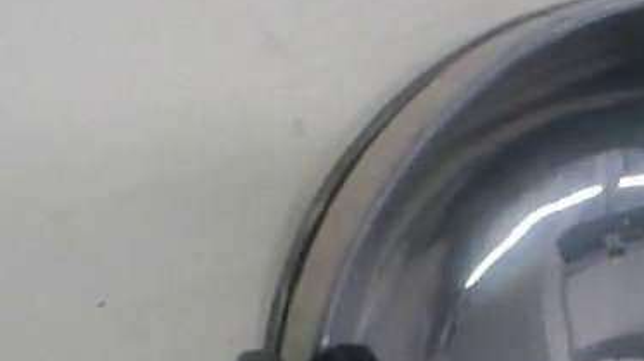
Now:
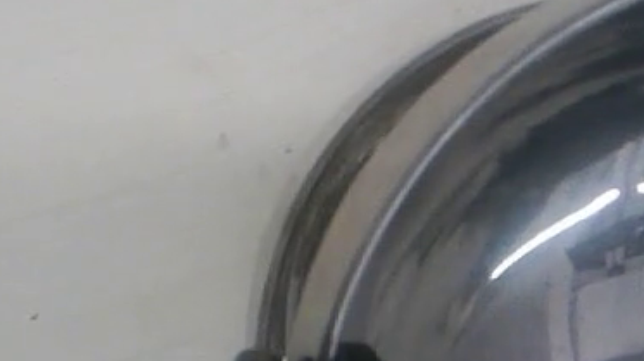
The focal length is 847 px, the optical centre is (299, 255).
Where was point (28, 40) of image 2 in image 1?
[98, 9]
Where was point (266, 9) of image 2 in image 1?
out of view
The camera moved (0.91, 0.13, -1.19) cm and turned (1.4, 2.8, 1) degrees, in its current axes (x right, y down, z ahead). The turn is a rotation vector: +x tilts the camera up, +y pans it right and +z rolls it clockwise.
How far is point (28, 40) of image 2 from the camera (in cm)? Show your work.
In image 1: (98, 9)
Lens distortion: small
Without the rotation = (98, 9) rotated by (-1.4, -2.8, -1) degrees = (51, 32)
Parallax in x = 51 - 28 = 23 px
Pixels from centre = 51 - 299 = -248 px
Depth = (focal length * move right - pixels from centre * move ahead) / parallax = (847 * 0.91 - (-248) * (-1.19)) / 23 = (770.77 - 295.12) / 23 = 475.65 / 23 = 20.7 cm
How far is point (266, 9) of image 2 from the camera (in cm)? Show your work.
In image 1: out of view, so can't triangulate
Depth: about 22.2 cm
